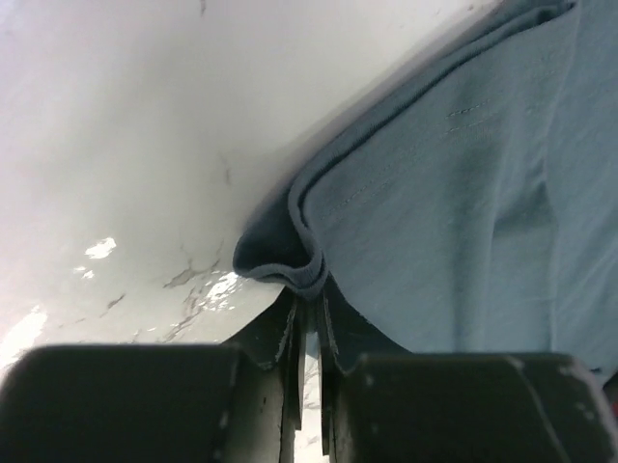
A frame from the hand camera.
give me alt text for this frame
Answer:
A black gripper pinches the corner of a blue-grey cloth on a shiny, pale, marked surface.
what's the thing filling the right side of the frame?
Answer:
Blue-grey fabric
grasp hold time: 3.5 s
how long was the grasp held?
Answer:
The grasp was held for 3.5 s.
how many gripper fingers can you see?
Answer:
Two
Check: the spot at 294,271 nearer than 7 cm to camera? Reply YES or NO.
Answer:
NO
